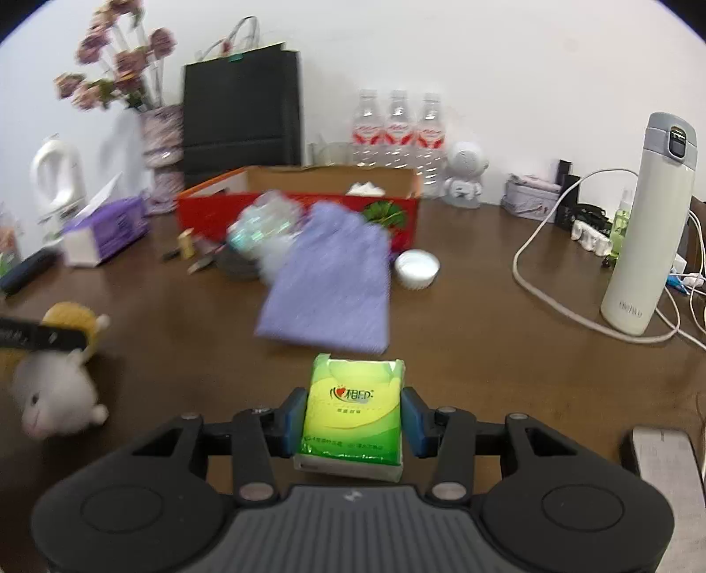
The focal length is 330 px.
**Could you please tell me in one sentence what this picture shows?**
A black two-fingered gripper is positioned around a green and yellow packet above a brown table holding a purple cloth, a red box, bottles and other everyday items.

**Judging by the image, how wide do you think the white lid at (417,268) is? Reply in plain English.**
The breadth of the white lid at (417,268) is about 4.3 centimeters.

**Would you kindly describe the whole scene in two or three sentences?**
A brown table stands against a white wall, with a black gripper in the foreground around a green and yellow packet. Further back are a purple cloth draped against an open red box, three clear bottles with red and white labels, a black bag and a vase of flowers. A soft toy and a purple tissue box are on the left, while a tall pale flask and white cables are on the right.

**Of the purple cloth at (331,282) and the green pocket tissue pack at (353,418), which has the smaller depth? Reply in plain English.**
Of the two, the purple cloth at (331,282) and the green pocket tissue pack at (353,418), the one nearest the camera is the green pocket tissue pack.

